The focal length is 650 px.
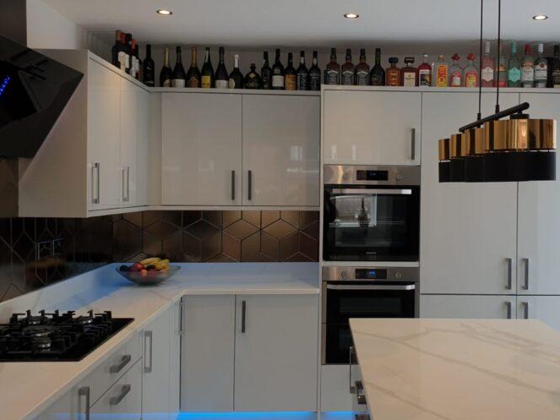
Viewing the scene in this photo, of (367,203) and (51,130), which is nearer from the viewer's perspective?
(51,130)

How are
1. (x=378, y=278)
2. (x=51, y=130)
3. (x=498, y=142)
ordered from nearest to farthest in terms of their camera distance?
1. (x=498, y=142)
2. (x=51, y=130)
3. (x=378, y=278)

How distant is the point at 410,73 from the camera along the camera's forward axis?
403 cm

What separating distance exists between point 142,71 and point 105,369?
2.32 metres

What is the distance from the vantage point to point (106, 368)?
8.54 feet

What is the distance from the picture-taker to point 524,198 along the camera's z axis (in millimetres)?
3926

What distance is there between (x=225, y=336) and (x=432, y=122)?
1.84 m

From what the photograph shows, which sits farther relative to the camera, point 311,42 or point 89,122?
point 311,42

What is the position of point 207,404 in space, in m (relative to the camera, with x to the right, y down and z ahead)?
(-0.45, 1.20, 4.09)

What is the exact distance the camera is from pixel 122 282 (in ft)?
14.3

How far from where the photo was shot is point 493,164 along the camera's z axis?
1723mm

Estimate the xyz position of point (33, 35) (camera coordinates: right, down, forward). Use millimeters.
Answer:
(-1173, -832, 3229)

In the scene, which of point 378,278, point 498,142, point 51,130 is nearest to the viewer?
point 498,142

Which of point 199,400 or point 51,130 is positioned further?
point 199,400

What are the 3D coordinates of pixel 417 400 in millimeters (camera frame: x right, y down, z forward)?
(388, 538, 1810)

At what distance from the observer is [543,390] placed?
1898mm

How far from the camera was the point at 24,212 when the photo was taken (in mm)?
3139

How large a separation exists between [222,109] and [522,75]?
1.92 metres

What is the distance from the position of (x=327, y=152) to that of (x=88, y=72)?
1.51 meters

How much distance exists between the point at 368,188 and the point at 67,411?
2348 millimetres

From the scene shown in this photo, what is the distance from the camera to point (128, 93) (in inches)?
149

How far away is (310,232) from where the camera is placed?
462 centimetres

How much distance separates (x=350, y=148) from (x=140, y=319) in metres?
1.67
